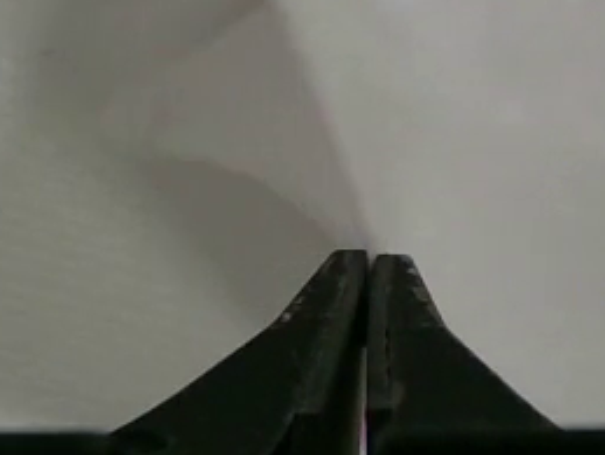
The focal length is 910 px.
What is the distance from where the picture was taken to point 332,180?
0.910 feet

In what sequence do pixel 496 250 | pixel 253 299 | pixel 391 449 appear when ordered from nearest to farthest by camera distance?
pixel 391 449 → pixel 253 299 → pixel 496 250

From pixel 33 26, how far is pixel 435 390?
17.8 centimetres

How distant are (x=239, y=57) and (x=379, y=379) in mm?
182

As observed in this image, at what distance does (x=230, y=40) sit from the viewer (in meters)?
0.259

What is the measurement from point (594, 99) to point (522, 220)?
75mm

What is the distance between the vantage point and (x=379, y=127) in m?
0.286

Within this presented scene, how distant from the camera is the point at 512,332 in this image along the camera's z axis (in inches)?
13.06

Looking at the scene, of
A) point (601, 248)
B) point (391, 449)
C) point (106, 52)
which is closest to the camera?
point (391, 449)

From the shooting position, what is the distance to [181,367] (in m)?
0.260

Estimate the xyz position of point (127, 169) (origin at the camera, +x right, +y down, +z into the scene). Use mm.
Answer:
(-46, -16, 247)

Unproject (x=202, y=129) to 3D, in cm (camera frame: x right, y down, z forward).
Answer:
(-2.7, -2.7, 25.4)

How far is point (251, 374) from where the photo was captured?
95 mm

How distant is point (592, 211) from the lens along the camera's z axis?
36.3 cm

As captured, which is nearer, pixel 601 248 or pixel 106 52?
pixel 106 52

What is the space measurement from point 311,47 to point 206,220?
0.061 meters

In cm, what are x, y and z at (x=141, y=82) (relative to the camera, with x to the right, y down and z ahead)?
(-4.3, -3.9, 24.7)

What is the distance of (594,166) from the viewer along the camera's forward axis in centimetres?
36.6

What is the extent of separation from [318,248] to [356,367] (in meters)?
0.173

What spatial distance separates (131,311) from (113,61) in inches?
2.62

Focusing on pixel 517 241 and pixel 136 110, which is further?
pixel 517 241

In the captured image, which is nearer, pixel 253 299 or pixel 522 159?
pixel 253 299

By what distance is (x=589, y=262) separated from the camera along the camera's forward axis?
36.1cm
